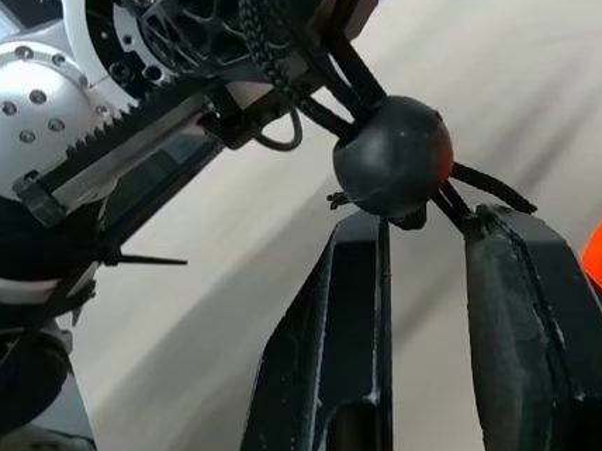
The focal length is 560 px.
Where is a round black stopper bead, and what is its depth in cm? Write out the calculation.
Pixel: (394, 159)
Endpoints: (354, 204), (439, 114)
Size in pixels = sqrt((439 - 354)^2 + (204 - 114)^2) = 124 px
Real size ≈ 2.1 cm
Distance = focal length * real size / size in pixels = 560 * 2.1 / 124 = 9.5 cm
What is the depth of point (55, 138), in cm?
22.0
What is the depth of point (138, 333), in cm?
42.8
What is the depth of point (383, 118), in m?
0.089
